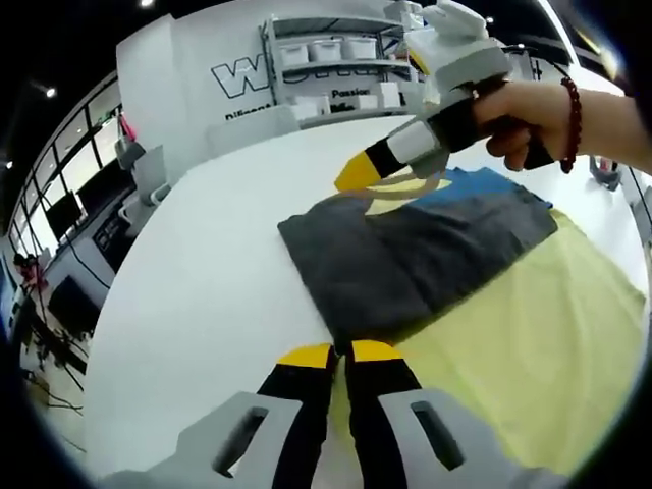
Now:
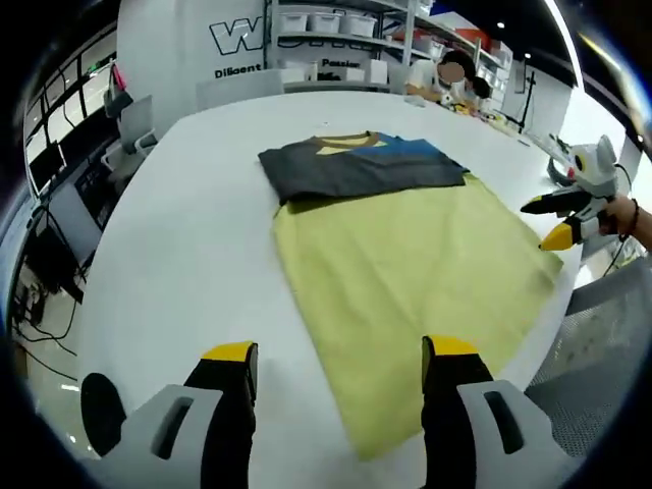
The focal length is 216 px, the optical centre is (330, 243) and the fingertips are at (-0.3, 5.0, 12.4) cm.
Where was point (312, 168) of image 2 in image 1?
[371, 249]
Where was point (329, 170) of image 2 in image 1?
[400, 251]
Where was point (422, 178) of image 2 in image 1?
[519, 235]
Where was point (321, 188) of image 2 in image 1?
[402, 299]
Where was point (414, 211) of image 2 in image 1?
[532, 306]
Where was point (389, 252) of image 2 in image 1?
[518, 398]
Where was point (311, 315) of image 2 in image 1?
out of view
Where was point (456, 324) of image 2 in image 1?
out of view
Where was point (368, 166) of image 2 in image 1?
[449, 228]
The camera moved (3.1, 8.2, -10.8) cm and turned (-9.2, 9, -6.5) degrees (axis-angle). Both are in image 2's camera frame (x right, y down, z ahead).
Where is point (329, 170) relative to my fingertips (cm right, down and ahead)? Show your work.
Same point in image 1: (400, 251)
Lens distortion: small
Corrected for the turn = (400, 251) rotated by (9.2, -9, 6.5) degrees = (365, 222)
Parallax in y = 222 − 170 = 52 px
Pixels from centre = 222 − 243 = -21 px
Depth = (focal length × move down − pixels from centre × move ahead) ÷ parallax = (216 × 8.2 − (-21) × (-10.8)) ÷ 52 = (1771.2 − 226.8) ÷ 52 = 1544.4 ÷ 52 = 29.7 cm
Right of the camera ≈ -0.2 cm
Down from the camera ≈ -10.4 cm
From the fingertips = (right, down, depth) − fingertips = (-0.2, -10.4, 29.7) − (-0.3, 5.0, 12.4) = (0.1, -15.4, 17.3) cm
Between the fingers? no
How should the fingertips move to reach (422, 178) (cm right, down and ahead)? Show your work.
Same point in image 1: (519, 235)
Lens distortion: too large to triangulate
Estimated depth ≈ 29.1 cm
Right of the camera ≈ 13.6 cm
Down from the camera ≈ -9.7 cm
From the fingertips = (right, down, depth) − fingertips = (13.6, -9.7, 29.1) − (-0.3, 5.0, 12.4) = (13.9, -14.7, 16.7) cm
Between the fingers? no
